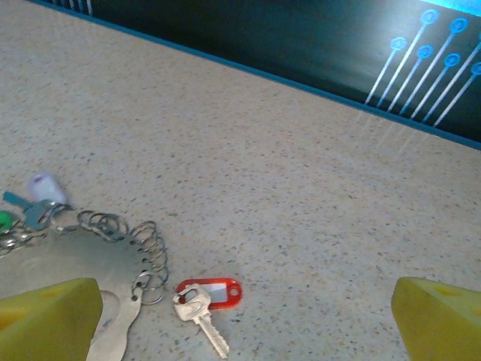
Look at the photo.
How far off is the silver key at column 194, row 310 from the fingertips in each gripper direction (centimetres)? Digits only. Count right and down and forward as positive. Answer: [-3.5, +9.8, +7.7]
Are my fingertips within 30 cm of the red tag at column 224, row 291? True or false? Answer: true
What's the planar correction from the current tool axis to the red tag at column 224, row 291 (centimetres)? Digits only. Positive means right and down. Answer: [-1.5, +9.7]
